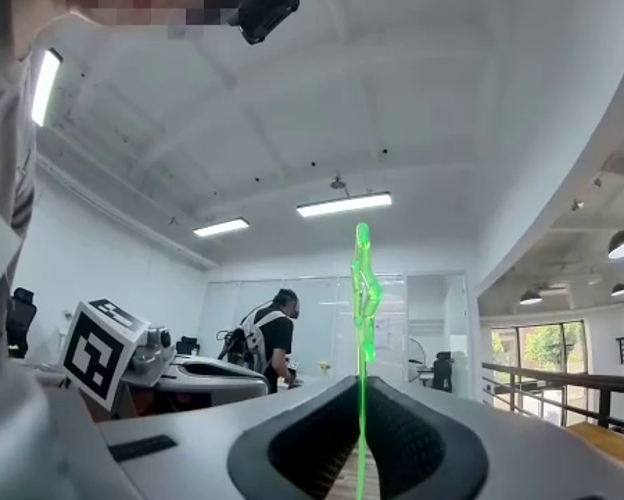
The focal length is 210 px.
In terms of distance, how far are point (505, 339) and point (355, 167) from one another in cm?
621.7

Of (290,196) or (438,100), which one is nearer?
(438,100)

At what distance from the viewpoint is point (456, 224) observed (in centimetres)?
288.3

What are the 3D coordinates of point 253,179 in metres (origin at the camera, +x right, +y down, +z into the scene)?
(-1.053, -1.228, 3.731)

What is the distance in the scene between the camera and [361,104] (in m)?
2.23

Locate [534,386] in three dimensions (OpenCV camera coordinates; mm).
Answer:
(6035, 3761, 2933)

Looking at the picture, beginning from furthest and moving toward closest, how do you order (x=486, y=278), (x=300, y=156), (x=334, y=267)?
(x=334, y=267)
(x=300, y=156)
(x=486, y=278)

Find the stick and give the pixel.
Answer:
(362, 343)

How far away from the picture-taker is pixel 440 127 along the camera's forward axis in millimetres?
2147

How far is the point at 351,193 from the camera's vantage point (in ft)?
11.18

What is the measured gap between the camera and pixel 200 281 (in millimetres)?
5000

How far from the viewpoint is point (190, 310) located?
15.111 ft

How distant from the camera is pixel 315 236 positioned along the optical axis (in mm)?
4047

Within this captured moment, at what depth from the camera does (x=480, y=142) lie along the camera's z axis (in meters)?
1.98

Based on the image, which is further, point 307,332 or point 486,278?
point 307,332

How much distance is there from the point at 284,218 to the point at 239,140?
1.73m

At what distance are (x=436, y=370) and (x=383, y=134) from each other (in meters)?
3.80

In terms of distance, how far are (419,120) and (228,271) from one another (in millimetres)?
4631
